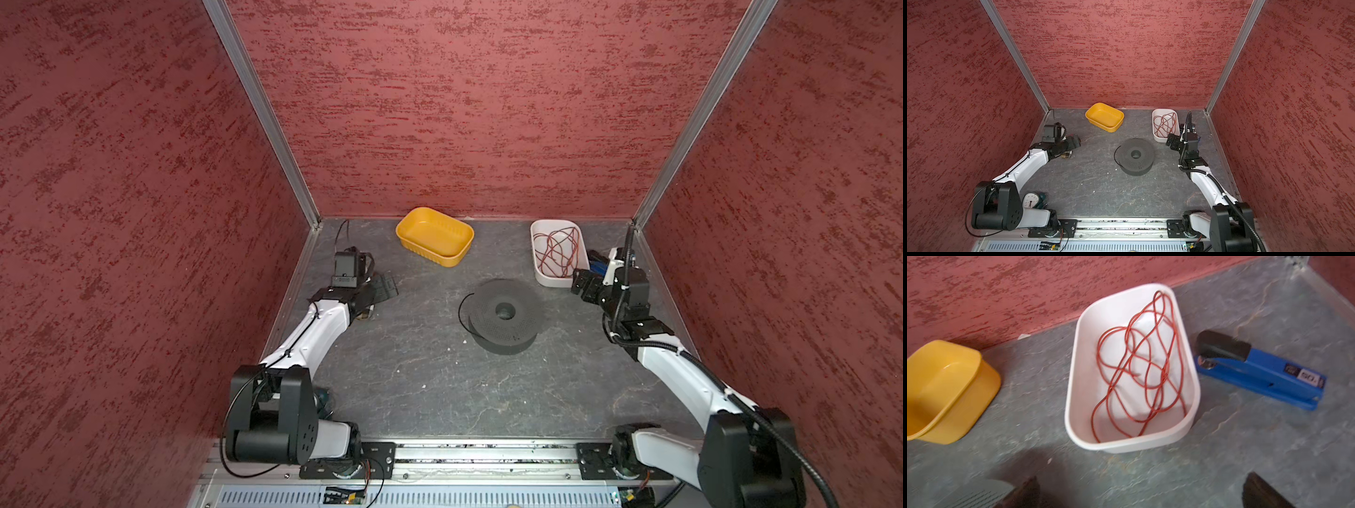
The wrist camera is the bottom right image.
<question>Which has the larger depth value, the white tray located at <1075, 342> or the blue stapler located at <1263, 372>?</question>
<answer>white tray</answer>
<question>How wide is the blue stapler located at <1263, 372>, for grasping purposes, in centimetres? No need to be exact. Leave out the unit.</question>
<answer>5</answer>
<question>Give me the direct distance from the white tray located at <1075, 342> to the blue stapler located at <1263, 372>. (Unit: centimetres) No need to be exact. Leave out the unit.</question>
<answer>26</answer>
